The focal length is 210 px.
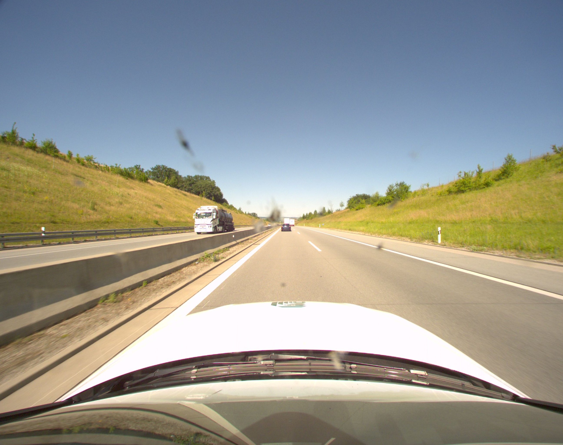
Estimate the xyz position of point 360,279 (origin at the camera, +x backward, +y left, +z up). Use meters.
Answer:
(-5.52, -1.96, -1.52)

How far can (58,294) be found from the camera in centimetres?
336

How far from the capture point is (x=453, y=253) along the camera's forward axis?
9.90 m

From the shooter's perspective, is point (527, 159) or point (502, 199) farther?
point (527, 159)

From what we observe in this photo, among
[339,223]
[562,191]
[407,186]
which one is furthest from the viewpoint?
[339,223]

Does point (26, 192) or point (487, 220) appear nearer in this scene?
point (487, 220)

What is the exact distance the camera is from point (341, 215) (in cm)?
6515

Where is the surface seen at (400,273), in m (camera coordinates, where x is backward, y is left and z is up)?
(-6.09, -3.33, -1.50)

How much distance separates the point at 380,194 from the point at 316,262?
50403mm

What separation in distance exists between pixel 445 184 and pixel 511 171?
12.0m

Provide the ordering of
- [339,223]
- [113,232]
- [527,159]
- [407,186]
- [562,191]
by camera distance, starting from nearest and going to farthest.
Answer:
1. [562,191]
2. [113,232]
3. [527,159]
4. [407,186]
5. [339,223]

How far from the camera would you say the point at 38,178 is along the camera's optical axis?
1037 inches

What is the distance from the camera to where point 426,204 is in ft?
88.7

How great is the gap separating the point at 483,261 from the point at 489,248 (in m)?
4.36

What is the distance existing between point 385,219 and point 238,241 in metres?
23.4

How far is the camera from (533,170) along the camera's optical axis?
19367 mm

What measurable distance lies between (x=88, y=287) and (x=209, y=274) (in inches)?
117

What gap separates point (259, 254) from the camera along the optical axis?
10088 millimetres

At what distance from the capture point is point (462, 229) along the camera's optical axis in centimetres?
1467

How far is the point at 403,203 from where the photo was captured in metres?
34.9

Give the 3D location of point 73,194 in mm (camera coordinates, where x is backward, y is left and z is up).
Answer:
(-27397, 27544, 3439)

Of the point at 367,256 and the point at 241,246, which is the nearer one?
the point at 367,256

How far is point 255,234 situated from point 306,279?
18022mm
